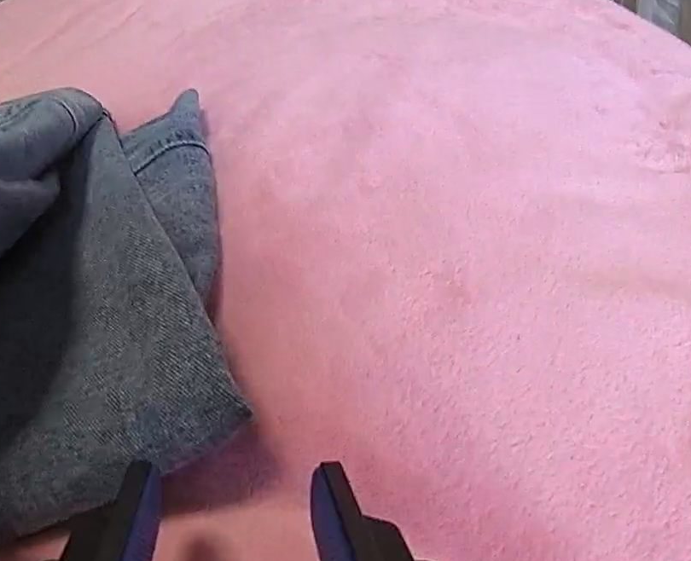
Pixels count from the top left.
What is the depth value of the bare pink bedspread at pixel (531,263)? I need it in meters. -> 0.173m
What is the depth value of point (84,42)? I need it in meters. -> 0.447m
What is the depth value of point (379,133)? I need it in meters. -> 0.230m
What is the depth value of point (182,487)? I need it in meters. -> 0.133m
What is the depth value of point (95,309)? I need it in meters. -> 0.157m
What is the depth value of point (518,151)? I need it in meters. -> 0.214m
